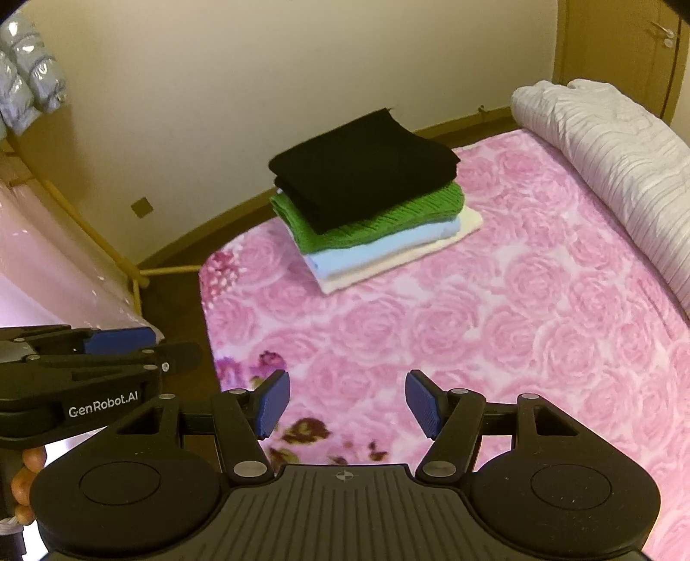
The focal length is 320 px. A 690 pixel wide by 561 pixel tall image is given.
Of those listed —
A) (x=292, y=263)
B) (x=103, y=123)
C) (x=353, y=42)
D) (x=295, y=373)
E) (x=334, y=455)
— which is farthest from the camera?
(x=353, y=42)

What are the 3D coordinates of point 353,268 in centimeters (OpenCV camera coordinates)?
(1.2, -4.6, 48.0)

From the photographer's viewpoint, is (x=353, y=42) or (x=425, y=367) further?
(x=353, y=42)

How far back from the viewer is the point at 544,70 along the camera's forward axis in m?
1.353

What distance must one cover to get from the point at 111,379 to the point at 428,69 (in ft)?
5.484

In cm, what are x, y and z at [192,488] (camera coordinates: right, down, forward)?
(-2.9, 3.5, 4.7)

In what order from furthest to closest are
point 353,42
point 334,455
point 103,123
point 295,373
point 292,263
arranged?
1. point 353,42
2. point 103,123
3. point 292,263
4. point 295,373
5. point 334,455

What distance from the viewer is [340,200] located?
16.07 inches

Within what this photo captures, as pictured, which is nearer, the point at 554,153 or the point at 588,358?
the point at 588,358

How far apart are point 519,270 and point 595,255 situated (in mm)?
197

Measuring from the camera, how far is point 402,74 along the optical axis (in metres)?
1.211

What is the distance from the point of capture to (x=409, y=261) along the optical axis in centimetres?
53.3

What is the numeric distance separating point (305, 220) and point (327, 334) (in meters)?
0.174

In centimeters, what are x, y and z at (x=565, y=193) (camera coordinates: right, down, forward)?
(50.3, -24.3, 57.8)

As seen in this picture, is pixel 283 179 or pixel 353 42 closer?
pixel 283 179

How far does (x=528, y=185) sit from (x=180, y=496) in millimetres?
765

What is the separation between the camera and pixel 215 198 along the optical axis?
1.354m

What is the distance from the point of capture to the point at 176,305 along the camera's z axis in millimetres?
1245

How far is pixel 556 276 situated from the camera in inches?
19.23

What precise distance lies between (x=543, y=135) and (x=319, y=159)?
2.056ft

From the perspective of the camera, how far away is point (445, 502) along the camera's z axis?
0.154 ft

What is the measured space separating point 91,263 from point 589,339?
148.1cm

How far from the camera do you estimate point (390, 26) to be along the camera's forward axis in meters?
0.999
